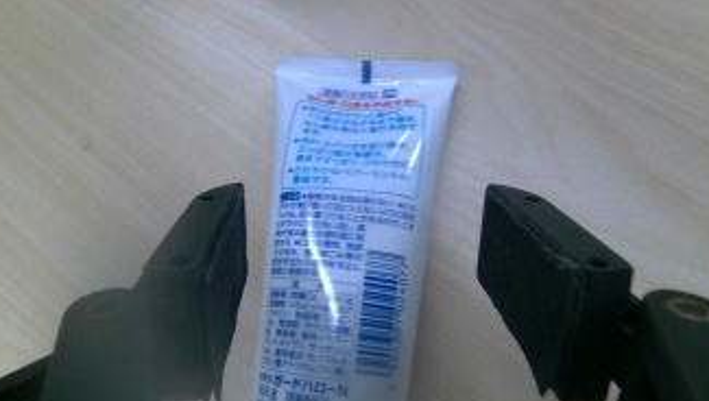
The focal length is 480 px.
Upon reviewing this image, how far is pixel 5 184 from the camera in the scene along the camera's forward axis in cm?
17.6

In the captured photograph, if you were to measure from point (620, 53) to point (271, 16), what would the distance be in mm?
119

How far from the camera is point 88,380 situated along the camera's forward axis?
0.05m

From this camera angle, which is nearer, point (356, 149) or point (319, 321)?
point (319, 321)

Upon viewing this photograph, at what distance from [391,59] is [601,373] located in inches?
4.73

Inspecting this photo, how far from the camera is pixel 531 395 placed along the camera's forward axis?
145mm

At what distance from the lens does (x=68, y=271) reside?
16.6 cm

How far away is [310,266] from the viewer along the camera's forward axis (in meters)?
0.13

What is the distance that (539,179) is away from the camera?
0.504 feet

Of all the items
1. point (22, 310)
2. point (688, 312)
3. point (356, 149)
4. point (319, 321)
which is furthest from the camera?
point (22, 310)

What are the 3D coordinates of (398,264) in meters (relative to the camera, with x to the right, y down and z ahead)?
(0.012, 0.018, 0.133)

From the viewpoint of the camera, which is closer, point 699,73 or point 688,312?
point 688,312

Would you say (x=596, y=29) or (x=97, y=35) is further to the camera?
(x=97, y=35)

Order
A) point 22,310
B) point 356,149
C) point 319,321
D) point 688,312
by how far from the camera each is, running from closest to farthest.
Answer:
point 688,312, point 319,321, point 356,149, point 22,310

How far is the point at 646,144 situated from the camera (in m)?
0.15

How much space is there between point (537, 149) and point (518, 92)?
2.0 centimetres

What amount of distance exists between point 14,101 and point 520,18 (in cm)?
19.6

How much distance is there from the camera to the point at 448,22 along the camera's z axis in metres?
0.16

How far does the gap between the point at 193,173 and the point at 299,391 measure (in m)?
0.09

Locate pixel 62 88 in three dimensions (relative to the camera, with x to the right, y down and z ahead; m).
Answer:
(-0.116, -0.045, 0.179)

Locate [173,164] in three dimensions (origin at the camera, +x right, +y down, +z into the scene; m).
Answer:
(-0.066, -0.013, 0.168)

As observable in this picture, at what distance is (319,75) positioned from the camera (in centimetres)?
15.8

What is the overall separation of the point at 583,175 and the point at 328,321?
0.09 metres
